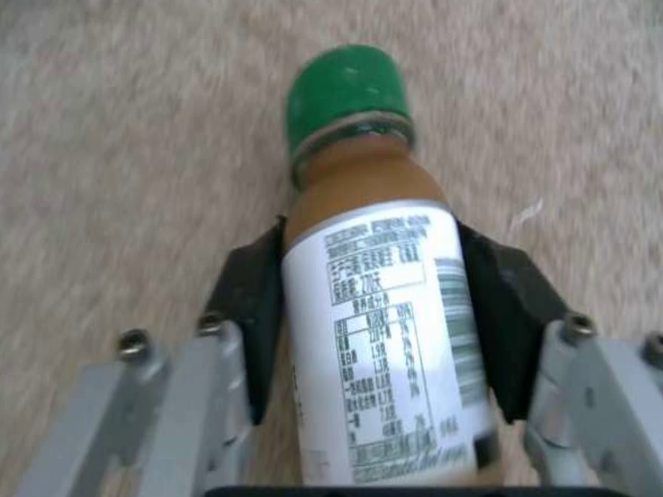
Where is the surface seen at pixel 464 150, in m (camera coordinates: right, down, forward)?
(0.058, -0.032, 0.157)

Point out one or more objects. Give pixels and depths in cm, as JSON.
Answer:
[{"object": "green-capped bottle", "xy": [374, 331], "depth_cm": 8.9}]

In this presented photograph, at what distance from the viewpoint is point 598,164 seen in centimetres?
16.8

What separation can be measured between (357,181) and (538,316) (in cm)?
5.2

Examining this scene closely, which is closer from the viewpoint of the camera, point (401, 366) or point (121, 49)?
point (401, 366)

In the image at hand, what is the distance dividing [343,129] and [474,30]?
0.106 m

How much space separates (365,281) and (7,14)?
153 mm

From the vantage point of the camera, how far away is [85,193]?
12.8 cm

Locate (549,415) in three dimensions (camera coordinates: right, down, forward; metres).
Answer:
(0.051, 0.029, 0.084)

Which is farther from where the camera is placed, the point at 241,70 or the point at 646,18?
the point at 646,18

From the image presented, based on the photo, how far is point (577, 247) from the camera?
6.14 inches

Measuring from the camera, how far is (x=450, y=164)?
0.507 ft

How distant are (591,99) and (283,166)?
0.153 meters

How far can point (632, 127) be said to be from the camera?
17.6 centimetres

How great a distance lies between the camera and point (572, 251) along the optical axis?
15.5 centimetres

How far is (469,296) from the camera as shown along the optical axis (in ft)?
0.354

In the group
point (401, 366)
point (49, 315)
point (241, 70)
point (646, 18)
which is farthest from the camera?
point (646, 18)

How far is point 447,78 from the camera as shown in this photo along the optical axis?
0.539 feet
